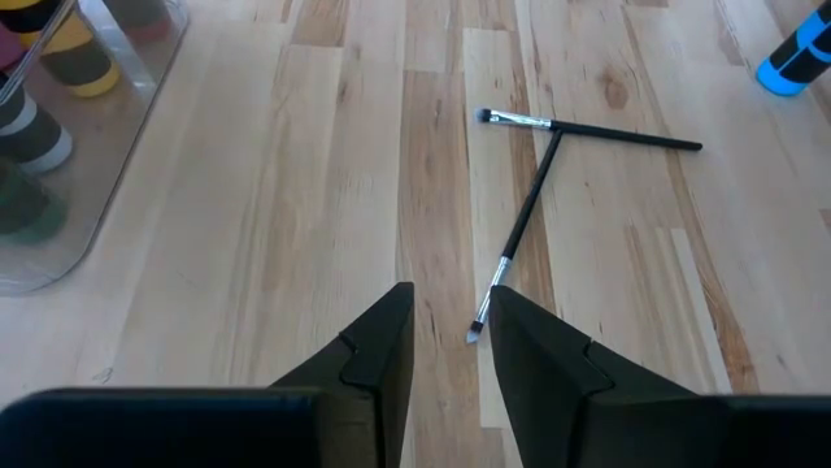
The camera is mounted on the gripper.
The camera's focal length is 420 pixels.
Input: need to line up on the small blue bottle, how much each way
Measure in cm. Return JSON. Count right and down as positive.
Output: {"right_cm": 25.4, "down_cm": -7.1}
